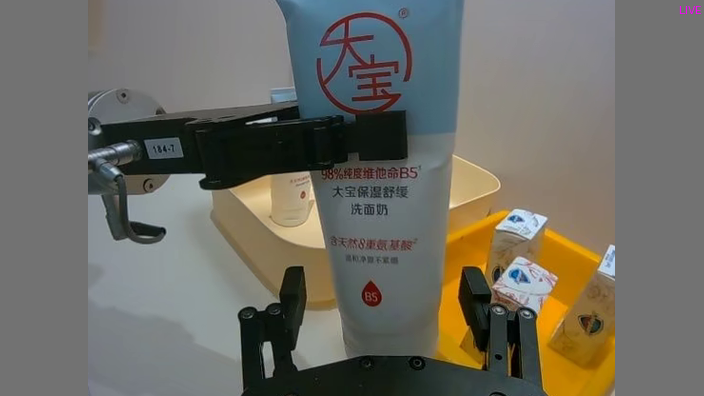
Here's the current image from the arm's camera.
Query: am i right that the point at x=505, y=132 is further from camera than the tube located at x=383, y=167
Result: Yes
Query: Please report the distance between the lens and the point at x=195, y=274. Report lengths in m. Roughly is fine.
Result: Approx. 0.39 metres
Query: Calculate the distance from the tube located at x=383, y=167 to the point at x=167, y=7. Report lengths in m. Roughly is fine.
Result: Approx. 0.61 metres
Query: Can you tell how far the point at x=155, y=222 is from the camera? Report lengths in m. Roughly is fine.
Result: Approx. 0.46 metres
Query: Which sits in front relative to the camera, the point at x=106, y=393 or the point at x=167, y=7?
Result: The point at x=106, y=393
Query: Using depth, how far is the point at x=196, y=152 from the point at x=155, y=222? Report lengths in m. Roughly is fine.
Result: Approx. 0.35 metres
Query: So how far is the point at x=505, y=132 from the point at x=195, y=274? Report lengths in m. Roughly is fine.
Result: Approx. 0.43 metres
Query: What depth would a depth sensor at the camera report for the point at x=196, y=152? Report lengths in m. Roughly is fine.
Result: Approx. 0.16 metres
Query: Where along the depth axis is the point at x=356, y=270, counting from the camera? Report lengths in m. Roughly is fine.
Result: Approx. 0.17 metres
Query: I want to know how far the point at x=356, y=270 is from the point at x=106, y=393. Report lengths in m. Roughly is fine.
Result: Approx. 0.24 metres
